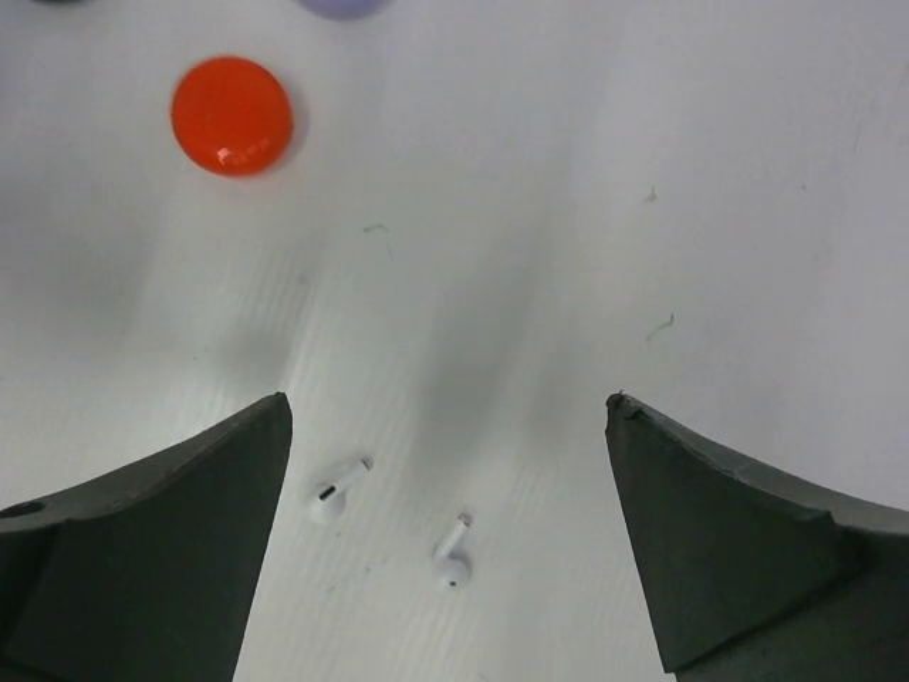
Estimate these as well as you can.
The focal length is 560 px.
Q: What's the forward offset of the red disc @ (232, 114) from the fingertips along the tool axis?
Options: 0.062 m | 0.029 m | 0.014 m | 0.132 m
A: 0.132 m
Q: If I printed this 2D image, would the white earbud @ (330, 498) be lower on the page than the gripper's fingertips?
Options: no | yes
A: yes
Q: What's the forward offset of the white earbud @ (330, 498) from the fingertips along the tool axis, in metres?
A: 0.016 m.
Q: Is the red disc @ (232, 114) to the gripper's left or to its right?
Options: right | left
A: left
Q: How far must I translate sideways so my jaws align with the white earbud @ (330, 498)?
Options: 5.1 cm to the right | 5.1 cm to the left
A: 5.1 cm to the left
